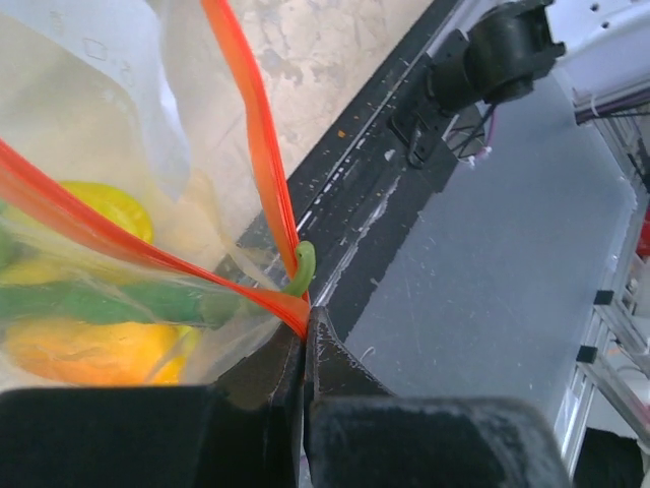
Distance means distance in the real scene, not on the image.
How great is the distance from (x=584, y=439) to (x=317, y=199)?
613 mm

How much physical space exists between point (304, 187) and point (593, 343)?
0.572m

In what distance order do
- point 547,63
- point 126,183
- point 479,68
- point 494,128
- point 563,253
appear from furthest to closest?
1. point 563,253
2. point 494,128
3. point 479,68
4. point 547,63
5. point 126,183

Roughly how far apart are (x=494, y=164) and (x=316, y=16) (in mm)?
307

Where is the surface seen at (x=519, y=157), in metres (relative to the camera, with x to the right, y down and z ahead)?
(0.282, -0.135, 0.585)

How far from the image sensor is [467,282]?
50.2cm

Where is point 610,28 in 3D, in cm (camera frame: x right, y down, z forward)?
(25.1, -19.5, 34.9)

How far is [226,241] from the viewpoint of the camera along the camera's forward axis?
0.344 metres

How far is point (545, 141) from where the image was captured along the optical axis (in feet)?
2.065

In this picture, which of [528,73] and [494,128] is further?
[494,128]

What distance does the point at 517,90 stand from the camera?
39.9cm

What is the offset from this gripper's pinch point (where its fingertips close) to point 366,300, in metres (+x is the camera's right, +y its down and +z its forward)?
(0.046, 0.031, 0.269)

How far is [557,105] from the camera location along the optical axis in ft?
2.160

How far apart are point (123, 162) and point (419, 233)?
1.033ft

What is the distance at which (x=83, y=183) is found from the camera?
29.3 centimetres

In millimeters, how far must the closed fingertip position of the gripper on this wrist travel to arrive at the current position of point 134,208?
220

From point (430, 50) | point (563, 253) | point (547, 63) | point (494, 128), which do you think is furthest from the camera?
point (563, 253)

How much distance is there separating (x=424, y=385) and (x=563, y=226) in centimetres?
38.3

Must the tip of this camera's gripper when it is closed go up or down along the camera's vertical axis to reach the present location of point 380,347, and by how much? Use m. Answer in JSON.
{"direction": "down", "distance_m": 0.082}

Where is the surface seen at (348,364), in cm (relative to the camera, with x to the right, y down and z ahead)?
(0.4, 2.6, 8.9)

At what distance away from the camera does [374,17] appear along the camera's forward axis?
0.465 m

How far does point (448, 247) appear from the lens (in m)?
0.489

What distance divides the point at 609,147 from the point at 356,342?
688mm

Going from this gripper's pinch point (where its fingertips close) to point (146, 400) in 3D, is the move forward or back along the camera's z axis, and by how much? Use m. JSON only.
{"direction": "back", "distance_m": 0.116}

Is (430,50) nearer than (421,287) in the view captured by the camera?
No

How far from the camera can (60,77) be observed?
0.954ft

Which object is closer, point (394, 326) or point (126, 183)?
point (126, 183)
